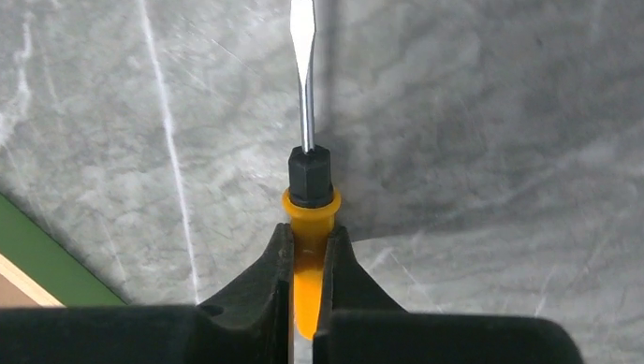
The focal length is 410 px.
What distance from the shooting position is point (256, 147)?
5.53 inches

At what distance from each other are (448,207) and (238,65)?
82 millimetres

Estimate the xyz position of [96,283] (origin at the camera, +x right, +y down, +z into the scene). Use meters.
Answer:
(-0.114, 0.051, 0.206)

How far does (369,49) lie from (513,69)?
39 millimetres

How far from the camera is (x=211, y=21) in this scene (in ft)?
0.40

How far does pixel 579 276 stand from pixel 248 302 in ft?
0.39

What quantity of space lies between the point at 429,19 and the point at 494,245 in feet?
0.26

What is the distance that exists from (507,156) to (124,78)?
0.416 ft

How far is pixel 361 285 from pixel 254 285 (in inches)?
0.92

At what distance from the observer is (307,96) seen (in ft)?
0.39

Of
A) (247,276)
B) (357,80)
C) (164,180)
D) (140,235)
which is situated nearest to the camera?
(247,276)

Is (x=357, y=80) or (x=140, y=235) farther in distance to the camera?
(x=140, y=235)

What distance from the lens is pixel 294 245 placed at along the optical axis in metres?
0.12

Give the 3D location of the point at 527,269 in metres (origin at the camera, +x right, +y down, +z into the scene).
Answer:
(0.072, 0.031, 0.140)

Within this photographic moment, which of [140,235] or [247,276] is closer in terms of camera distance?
[247,276]

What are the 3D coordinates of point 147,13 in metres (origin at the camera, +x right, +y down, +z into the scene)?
(-0.053, -0.051, 0.124)

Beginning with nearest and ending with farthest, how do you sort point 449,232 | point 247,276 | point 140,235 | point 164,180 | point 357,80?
point 247,276
point 357,80
point 449,232
point 164,180
point 140,235

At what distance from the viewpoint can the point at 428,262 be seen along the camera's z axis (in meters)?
0.15

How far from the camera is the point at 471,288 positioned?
150 mm

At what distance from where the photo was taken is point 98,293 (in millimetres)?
205

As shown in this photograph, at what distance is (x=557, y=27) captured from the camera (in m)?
0.10

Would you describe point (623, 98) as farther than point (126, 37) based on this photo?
No

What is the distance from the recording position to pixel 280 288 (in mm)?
87
